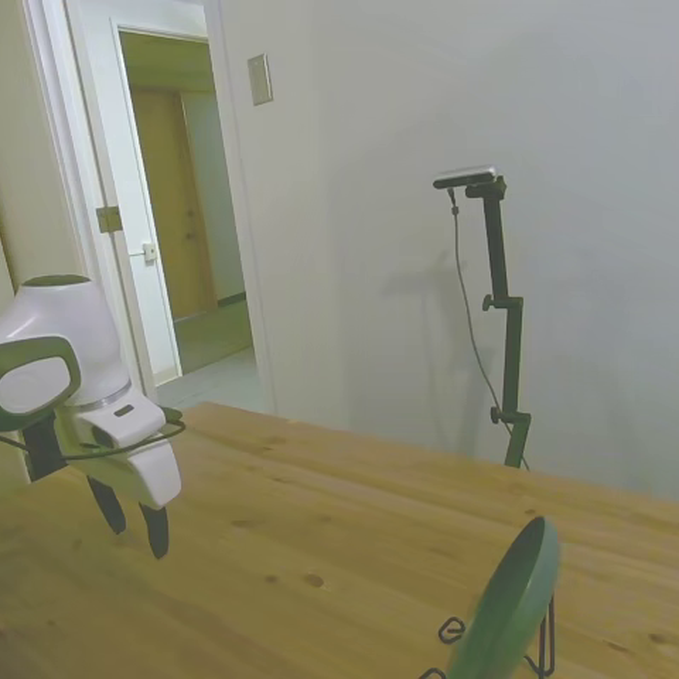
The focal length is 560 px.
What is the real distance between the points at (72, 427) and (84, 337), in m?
0.107
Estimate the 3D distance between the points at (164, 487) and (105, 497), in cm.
15.3
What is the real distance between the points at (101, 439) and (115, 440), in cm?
2.6
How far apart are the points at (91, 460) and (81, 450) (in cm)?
2.0
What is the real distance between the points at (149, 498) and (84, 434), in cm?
9.8
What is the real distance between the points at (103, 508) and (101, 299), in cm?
29.3
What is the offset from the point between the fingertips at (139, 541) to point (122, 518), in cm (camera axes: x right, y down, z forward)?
-2.9, -2.1, 2.4
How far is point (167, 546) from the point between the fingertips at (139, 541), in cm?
5.0
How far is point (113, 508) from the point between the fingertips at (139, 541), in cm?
5.4
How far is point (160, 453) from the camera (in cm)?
60.2
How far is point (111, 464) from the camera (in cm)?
64.0
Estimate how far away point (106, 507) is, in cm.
71.6
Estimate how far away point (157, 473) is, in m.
0.597
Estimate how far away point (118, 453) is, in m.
0.595
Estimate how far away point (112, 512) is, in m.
0.724
